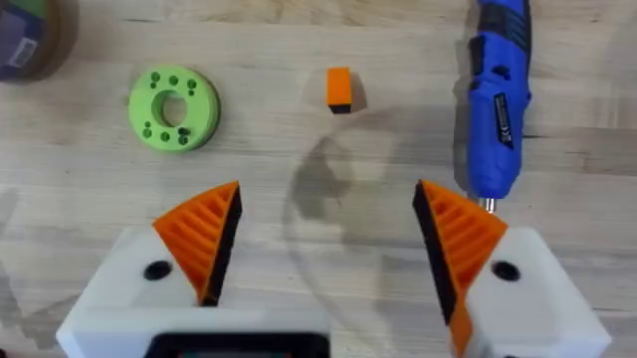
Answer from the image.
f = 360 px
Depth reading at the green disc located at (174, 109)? 15.2 inches
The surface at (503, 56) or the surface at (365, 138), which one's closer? The surface at (503, 56)
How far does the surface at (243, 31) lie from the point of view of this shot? 14.9 inches
